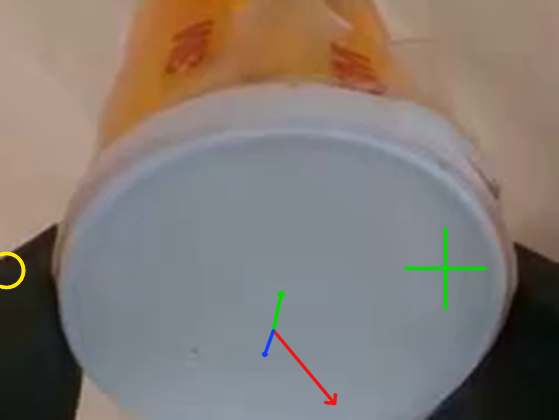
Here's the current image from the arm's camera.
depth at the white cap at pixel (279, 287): 92 mm
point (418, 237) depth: 88 mm
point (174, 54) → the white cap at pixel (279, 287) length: 31 mm
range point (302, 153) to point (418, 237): 15 mm
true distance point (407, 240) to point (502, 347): 17 mm
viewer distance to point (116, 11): 243 mm
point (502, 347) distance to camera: 95 mm
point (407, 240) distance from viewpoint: 88 mm
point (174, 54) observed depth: 100 mm
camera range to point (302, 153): 83 mm
